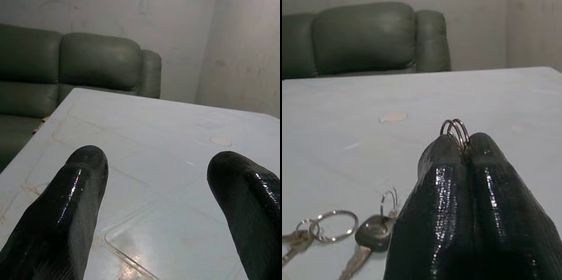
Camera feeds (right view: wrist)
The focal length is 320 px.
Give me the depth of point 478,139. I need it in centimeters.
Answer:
9.1
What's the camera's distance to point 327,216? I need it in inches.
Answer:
11.5
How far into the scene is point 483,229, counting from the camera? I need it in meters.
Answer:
0.063
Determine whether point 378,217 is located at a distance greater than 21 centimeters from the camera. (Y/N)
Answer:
Y
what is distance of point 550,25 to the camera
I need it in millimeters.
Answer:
992
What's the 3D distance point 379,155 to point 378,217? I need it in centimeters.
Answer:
14.7
